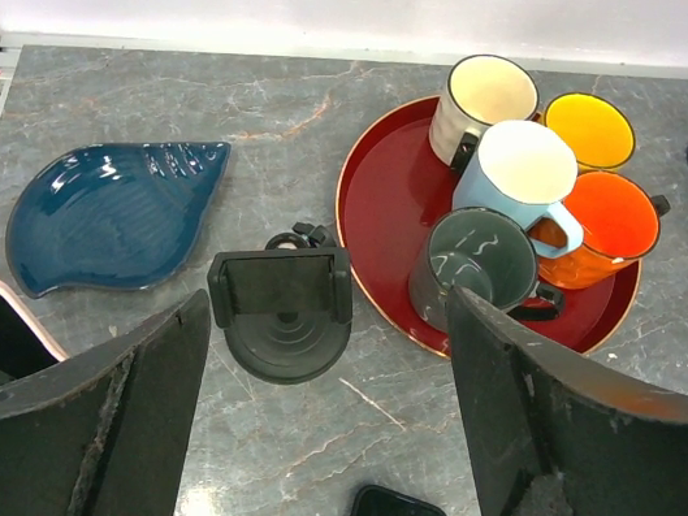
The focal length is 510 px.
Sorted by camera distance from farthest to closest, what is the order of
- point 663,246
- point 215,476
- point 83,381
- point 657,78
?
point 657,78 > point 663,246 > point 215,476 > point 83,381

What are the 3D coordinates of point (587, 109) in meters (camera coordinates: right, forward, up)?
(0.232, 0.483, 0.142)

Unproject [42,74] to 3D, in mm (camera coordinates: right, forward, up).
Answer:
(-330, 538, 200)

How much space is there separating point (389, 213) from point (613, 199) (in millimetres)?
205

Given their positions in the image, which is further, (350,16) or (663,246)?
(350,16)

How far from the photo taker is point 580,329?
0.481 meters

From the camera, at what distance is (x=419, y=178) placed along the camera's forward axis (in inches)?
20.95

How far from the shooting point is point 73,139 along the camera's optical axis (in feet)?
1.673

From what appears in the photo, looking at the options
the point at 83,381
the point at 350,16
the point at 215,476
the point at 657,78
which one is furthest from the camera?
the point at 657,78

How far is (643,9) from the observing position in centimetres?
58.4

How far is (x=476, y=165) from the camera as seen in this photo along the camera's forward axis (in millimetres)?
416

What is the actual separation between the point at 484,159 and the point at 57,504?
0.391 metres

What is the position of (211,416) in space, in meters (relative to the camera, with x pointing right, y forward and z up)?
(-0.109, 0.420, -0.130)

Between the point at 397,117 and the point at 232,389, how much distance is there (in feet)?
1.052

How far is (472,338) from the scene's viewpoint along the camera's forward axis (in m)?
0.121

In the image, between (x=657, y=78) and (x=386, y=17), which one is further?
(x=657, y=78)

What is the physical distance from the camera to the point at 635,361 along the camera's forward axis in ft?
1.577

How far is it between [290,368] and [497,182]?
22.6 centimetres

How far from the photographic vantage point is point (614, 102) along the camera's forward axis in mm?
612

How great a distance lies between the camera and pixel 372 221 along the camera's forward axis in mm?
505

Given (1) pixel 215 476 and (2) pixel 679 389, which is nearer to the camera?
(1) pixel 215 476

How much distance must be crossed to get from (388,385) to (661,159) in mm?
419

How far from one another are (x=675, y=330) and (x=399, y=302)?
0.272 metres
